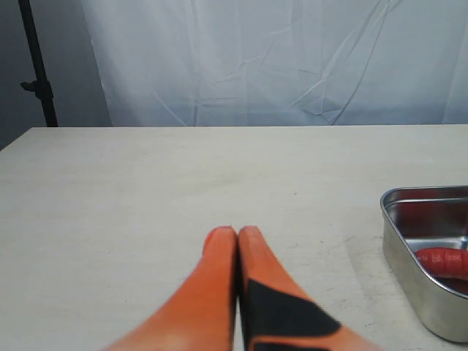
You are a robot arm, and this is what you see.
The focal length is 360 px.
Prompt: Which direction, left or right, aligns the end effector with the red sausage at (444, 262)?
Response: Right, judging by the image.

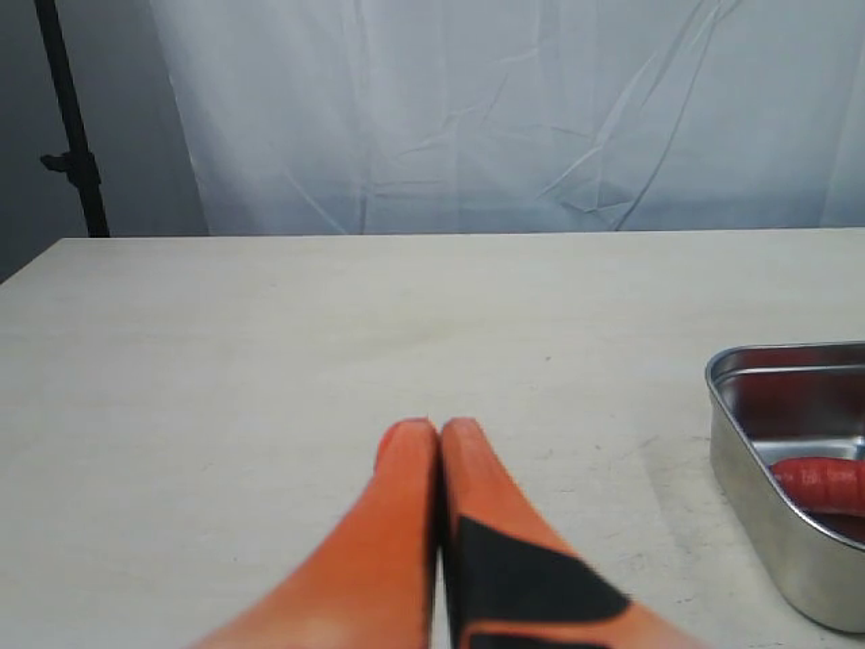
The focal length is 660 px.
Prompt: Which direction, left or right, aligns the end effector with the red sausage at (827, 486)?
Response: Right, judging by the image.

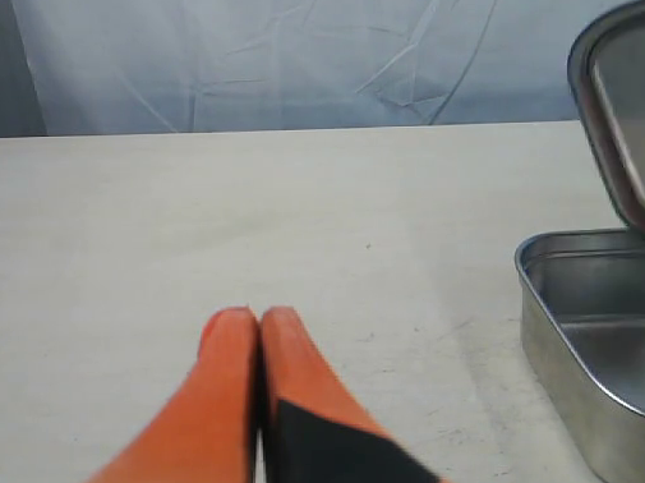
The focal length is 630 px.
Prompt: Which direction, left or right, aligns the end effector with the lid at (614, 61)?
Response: Right, judging by the image.

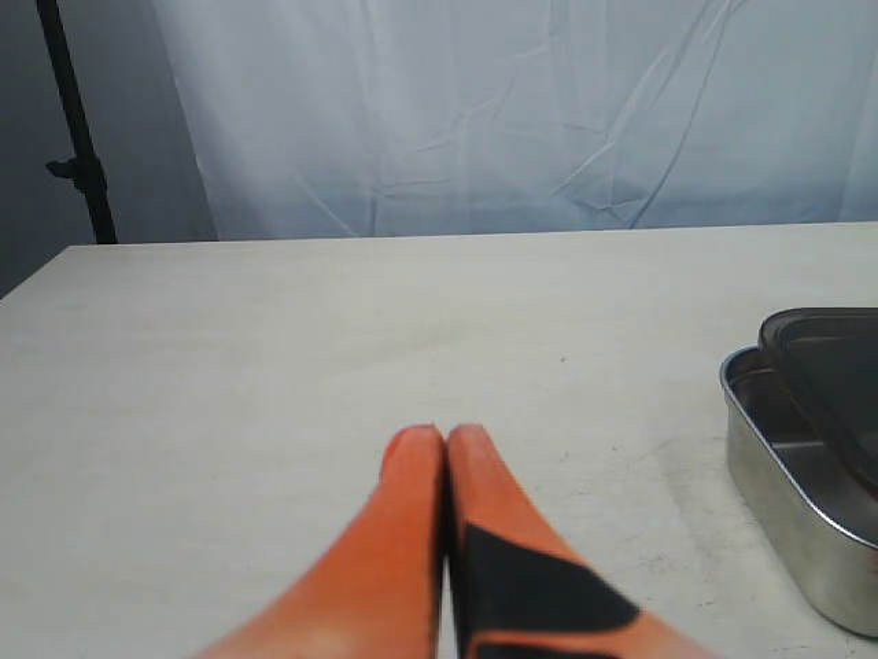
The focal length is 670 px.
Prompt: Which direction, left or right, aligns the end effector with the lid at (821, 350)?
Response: Right, judging by the image.

